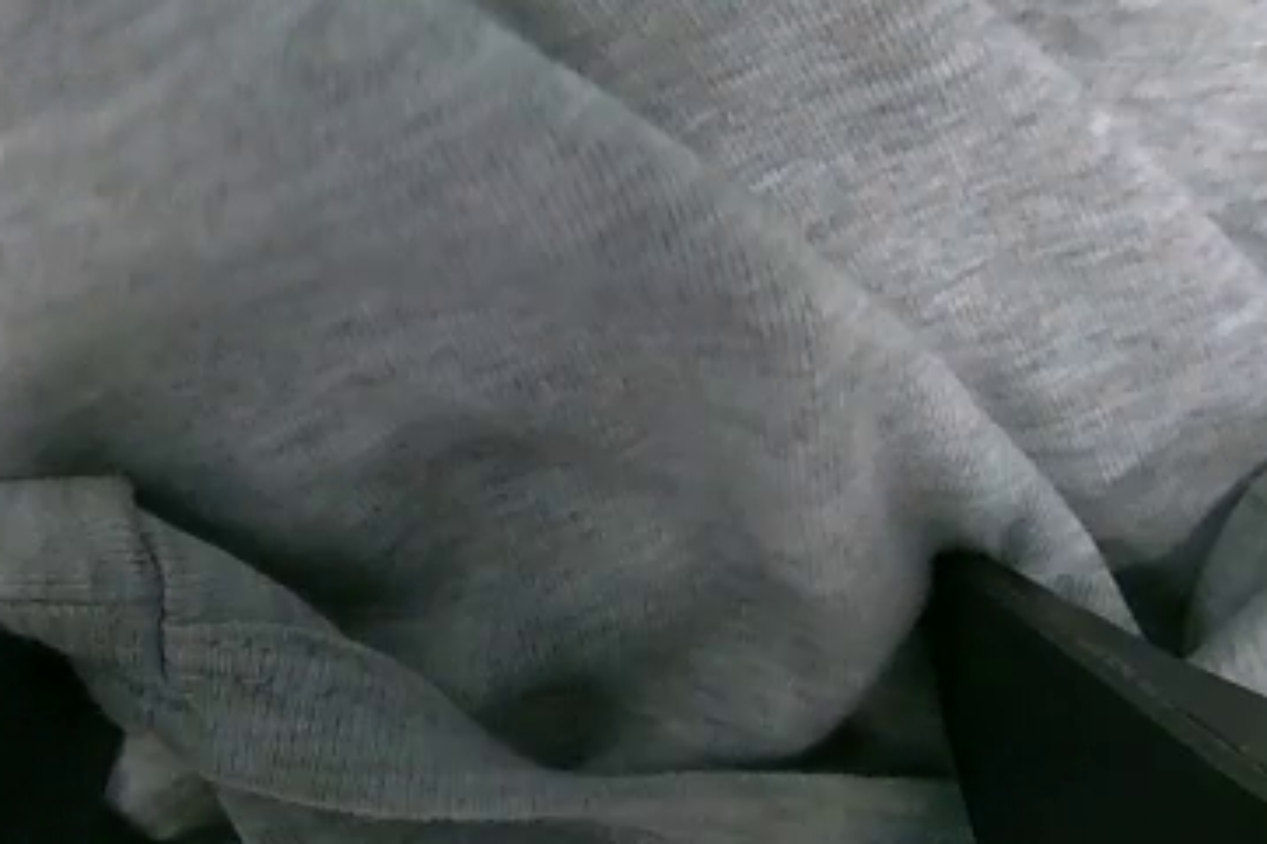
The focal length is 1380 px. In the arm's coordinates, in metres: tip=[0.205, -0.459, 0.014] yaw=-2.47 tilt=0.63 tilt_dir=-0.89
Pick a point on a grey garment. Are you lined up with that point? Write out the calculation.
Grey garment: at (376, 159)
Going straight down, the gripper lands at: (529, 586)
Error right in the image ≈ -0.010 m
Error up in the image ≈ 0.048 m
Image right, in the arm's axes = (cos(yaw), sin(yaw)) = (cos(-2.47), sin(-2.47)) = (-0.783, -0.622)
Image up, in the arm's axes = (-sin(yaw), cos(yaw)) = (0.622, -0.783)
Move = error right * image right + error up * image up = -0.010 * (-0.783, -0.622) + 0.048 * (0.622, -0.783) = (0.038, -0.031) m
Goal = tip + move = (0.205, -0.459) + (0.038, -0.031) = (0.243, -0.490) m
Distance to move = sqrt(0.038^2 + (-0.031)^2) = 0.049 m
Lined up (within 0.02 m)? 0.049 >= 0.02, so no
